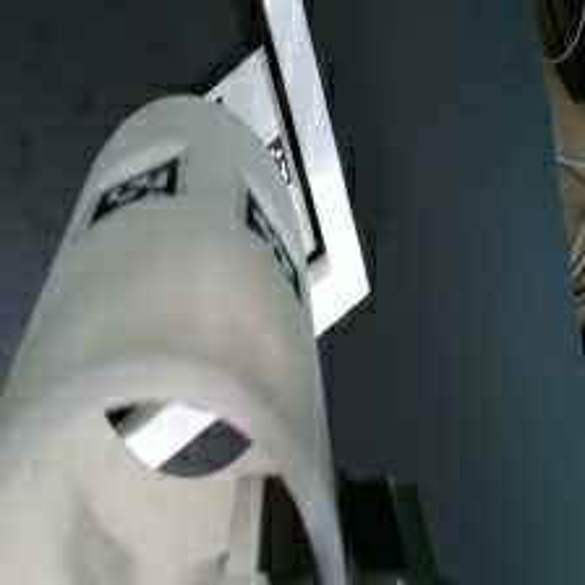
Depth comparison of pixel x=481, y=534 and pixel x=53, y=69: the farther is pixel x=481, y=534.
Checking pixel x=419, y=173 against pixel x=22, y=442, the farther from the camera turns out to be pixel x=419, y=173.
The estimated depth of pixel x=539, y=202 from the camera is 31 cm.
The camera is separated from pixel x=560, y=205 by 31 cm.
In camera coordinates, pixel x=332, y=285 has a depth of 28 cm.
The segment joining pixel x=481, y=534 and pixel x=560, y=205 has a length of 16 cm.
